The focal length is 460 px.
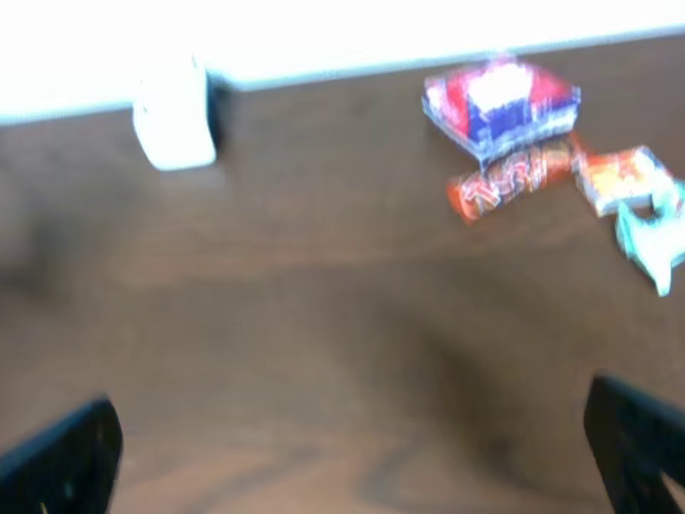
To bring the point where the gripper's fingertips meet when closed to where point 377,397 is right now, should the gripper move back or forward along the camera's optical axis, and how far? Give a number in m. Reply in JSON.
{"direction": "forward", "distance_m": 0.292}

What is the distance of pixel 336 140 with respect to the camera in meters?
0.593

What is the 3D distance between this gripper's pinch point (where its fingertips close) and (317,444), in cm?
29.9

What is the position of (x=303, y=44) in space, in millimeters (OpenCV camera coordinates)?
(-55, -299, 648)

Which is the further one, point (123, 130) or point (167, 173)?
point (123, 130)

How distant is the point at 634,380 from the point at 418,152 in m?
0.330

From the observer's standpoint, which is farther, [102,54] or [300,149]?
[102,54]

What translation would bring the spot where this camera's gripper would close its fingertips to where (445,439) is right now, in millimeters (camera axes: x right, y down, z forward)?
(82, 107, 266)

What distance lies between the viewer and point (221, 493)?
35.6 cm

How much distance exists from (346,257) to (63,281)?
0.312 metres

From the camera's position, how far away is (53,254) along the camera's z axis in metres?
0.530

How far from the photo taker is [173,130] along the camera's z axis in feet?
1.841

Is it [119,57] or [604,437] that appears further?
[119,57]

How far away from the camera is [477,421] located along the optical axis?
1.201 feet

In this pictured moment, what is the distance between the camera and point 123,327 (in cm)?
45.8

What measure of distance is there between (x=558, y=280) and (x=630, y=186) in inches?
4.88

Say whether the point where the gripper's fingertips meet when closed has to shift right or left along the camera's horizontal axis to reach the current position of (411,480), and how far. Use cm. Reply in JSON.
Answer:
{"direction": "right", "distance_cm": 5.3}

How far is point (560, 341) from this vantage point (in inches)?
15.68

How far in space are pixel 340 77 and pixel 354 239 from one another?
30.8 cm

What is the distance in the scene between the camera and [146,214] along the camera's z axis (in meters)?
0.552

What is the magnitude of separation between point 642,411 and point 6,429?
1.634 feet

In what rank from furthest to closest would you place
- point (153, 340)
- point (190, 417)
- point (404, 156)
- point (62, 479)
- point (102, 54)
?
1. point (102, 54)
2. point (404, 156)
3. point (153, 340)
4. point (190, 417)
5. point (62, 479)

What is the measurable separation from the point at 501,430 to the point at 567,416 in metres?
0.053

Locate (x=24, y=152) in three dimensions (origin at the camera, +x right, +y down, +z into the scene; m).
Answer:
(-0.459, -0.152, 0.659)

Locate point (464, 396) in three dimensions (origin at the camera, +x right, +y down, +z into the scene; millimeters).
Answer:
(100, 114, 380)

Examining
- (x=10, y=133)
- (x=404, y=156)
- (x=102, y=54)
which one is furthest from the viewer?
(x=10, y=133)

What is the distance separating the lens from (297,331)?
1.423ft
